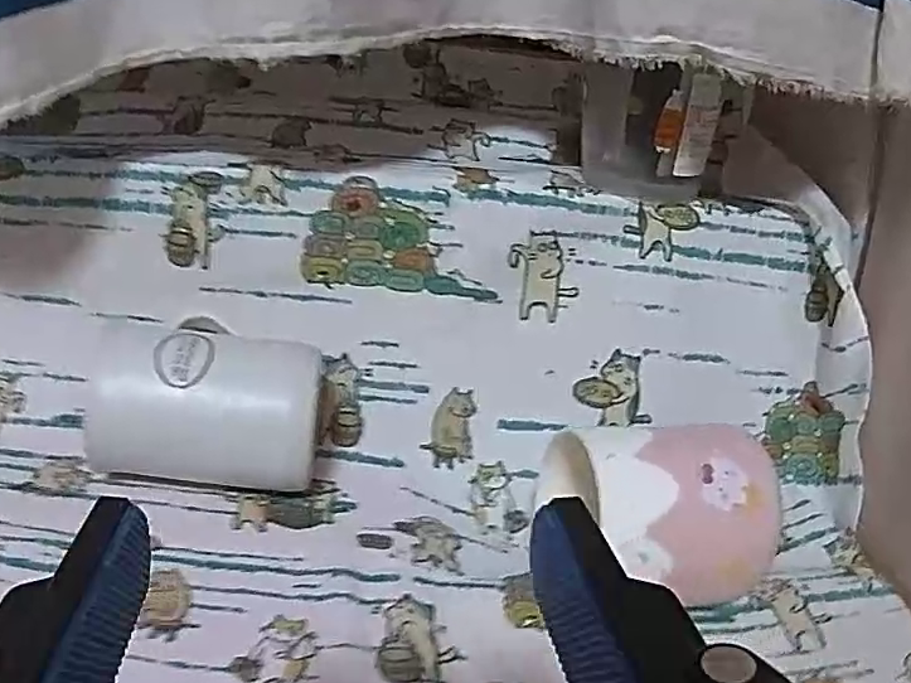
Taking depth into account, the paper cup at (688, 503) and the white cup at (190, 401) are 22.4 cm apart.
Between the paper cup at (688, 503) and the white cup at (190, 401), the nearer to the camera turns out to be the paper cup.
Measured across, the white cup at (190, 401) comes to 10.8 cm.
